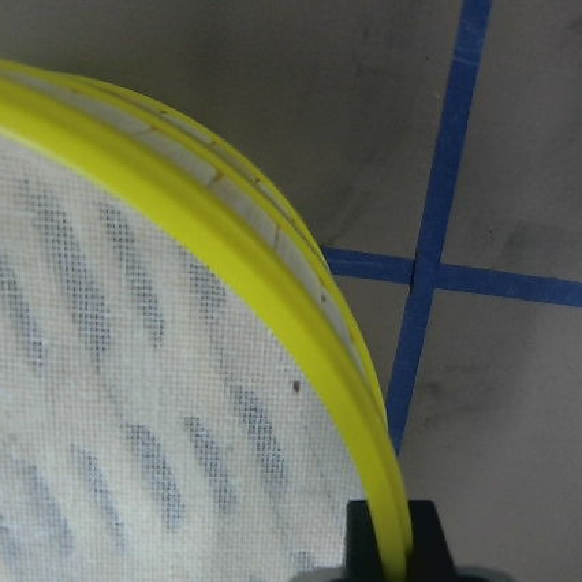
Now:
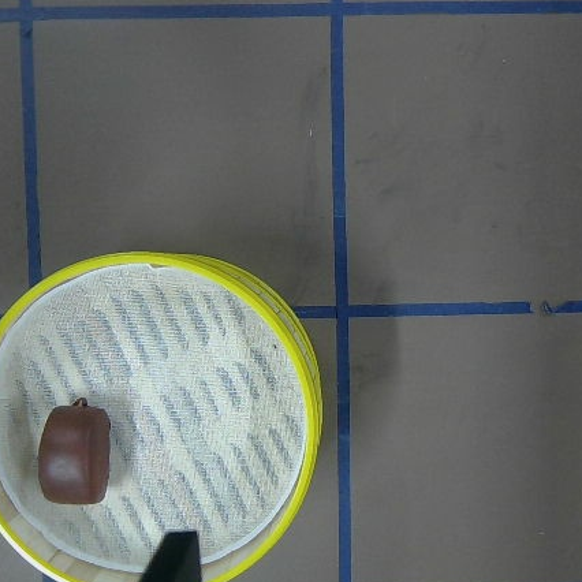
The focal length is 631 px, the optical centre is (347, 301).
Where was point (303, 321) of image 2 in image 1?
[343, 282]
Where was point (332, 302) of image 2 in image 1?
[409, 252]
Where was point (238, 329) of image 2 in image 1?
[200, 334]
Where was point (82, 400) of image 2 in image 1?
out of view
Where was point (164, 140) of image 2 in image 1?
out of view
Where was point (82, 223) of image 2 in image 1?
out of view
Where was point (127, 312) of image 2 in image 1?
out of view
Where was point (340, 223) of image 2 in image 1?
[465, 79]
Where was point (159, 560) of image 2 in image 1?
on the gripper
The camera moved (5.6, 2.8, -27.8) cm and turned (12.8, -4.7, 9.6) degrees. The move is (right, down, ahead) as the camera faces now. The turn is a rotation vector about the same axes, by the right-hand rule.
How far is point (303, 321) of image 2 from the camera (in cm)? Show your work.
In image 1: (343, 282)
Lens distortion: small
Corrected for the turn = (343, 282) rotated by (-12.8, 4.7, -9.6) degrees = (404, 421)
Parallax in x = 404 - 303 = 101 px
Pixels from centre = 404 - 347 = 57 px
Depth = (focal length * move right - pixels from centre * move ahead) / parallax = (631 * 5.6 - 57 * (-27.8)) / 101 = (3533.6 - (-1584.6)) / 101 = 5118.2 / 101 = 50.7 cm
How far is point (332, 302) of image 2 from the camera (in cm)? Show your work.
In image 1: (409, 252)
Lens distortion: small
Corrected for the turn = (409, 252) rotated by (-12.8, 4.7, -9.6) degrees = (465, 379)
Parallax in x = 465 - 332 = 133 px
Pixels from centre = 465 - 347 = 118 px
Depth = (focal length * move right - pixels from centre * move ahead) / parallax = (631 * 5.6 - 118 * (-27.8)) / 133 = (3533.6 - (-3280.4)) / 133 = 6814 / 133 = 51.2 cm
